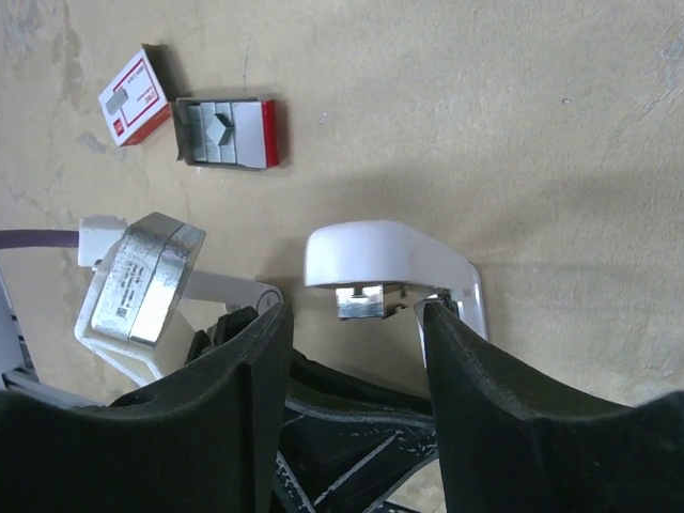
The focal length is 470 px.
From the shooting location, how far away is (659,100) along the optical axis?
157 mm

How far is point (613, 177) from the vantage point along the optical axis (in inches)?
6.75

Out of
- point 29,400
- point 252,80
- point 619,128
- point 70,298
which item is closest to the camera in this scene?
point 29,400

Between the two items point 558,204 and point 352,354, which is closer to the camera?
point 558,204

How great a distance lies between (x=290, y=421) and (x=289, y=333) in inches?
3.17

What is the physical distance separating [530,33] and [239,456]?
177mm

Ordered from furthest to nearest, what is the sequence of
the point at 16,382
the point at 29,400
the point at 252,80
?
the point at 16,382, the point at 252,80, the point at 29,400

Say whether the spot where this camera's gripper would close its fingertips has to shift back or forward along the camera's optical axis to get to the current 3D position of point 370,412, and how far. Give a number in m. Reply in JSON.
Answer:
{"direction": "forward", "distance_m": 0.062}

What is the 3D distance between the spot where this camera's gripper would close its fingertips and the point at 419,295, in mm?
22

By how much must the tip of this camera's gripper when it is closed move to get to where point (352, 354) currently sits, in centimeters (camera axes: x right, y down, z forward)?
(0.1, 4.0, 12.5)

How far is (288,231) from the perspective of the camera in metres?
0.277

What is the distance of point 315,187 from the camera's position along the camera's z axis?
257mm

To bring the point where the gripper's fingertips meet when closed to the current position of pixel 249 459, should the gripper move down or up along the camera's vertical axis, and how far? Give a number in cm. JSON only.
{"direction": "down", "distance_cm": 2.2}

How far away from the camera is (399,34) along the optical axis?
0.206 meters

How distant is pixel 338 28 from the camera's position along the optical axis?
0.222 meters

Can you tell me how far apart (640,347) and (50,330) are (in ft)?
1.871

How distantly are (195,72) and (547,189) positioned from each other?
216 mm

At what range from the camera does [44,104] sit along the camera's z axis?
399mm

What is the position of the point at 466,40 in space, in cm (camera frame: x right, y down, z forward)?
(5.1, -8.9, 19.0)

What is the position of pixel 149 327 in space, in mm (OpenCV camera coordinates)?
(-68, 25, 167)

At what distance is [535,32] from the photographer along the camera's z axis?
17.4 cm

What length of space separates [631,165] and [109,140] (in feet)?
1.136

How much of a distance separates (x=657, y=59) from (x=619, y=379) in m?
0.126

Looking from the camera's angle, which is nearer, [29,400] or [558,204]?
[29,400]

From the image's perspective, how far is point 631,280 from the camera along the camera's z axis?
0.177 m

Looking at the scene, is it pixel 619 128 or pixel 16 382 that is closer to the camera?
pixel 619 128

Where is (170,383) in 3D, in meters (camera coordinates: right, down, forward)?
(-0.031, 0.023, 0.085)
